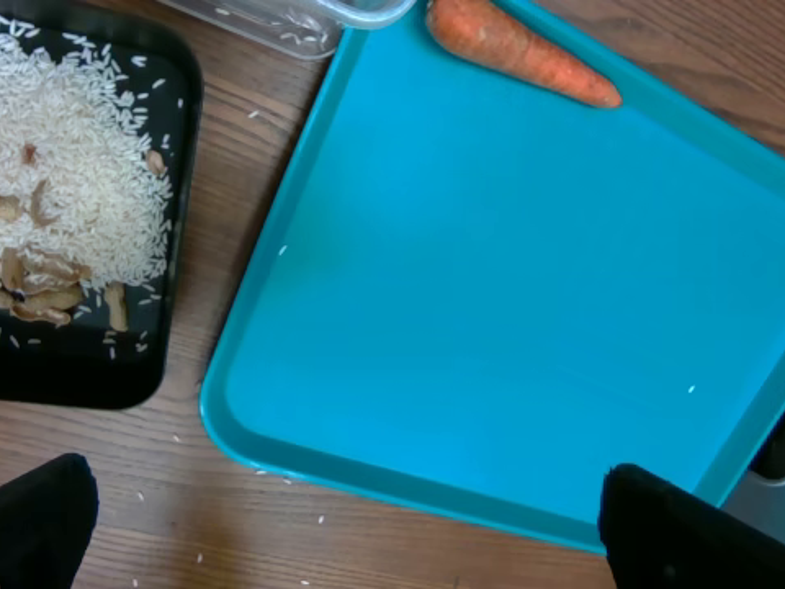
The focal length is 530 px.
Operator: Do we move right or left to line up with the teal plastic tray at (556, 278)?
Robot: right
Operator: how much further does the gripper need to advance to be level with the teal plastic tray
Robot: 0.24 metres
